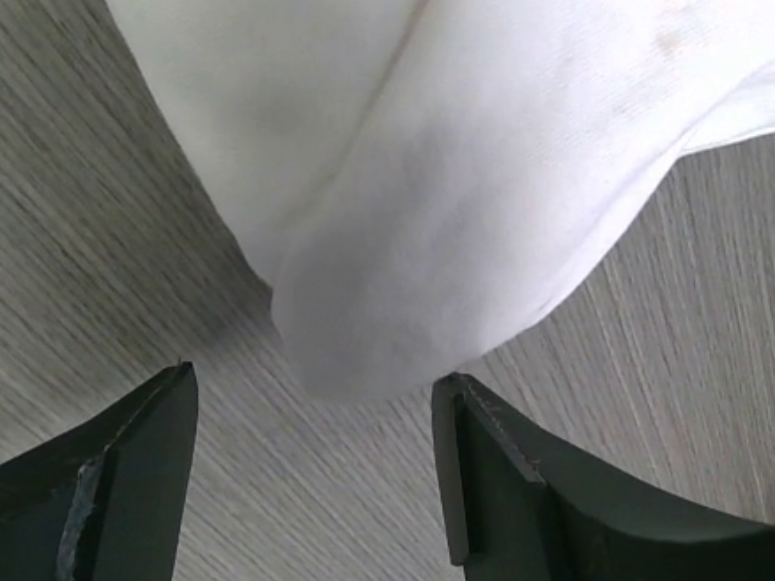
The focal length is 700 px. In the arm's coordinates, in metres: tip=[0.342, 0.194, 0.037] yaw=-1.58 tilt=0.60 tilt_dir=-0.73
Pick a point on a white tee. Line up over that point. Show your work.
White tee: pixel (427, 87)
Going straight down, the gripper lands at: (280, 342)
Offset right in the picture ≈ 0.005 m
Offset up in the picture ≈ 0.066 m
Picture right, in the arm's axes = (cos(yaw), sin(yaw)) = (cos(-1.58), sin(-1.58)) = (-0.009, -1.000)
Picture up, in the arm's axes = (-sin(yaw), cos(yaw)) = (1.000, -0.009)
Move = offset right × picture right + offset up × picture up = 0.005 × (-0.009, -1.000) + 0.066 × (1.000, -0.009) = (0.066, -0.006) m
Target = tip + move = (0.342, 0.194) + (0.066, -0.006) = (0.408, 0.188) m
Distance to move = √(0.066² + (-0.006)²) = 0.066 m
Lined up to begin with (within 0.02 m)? 0.066 ≥ 0.02, so no
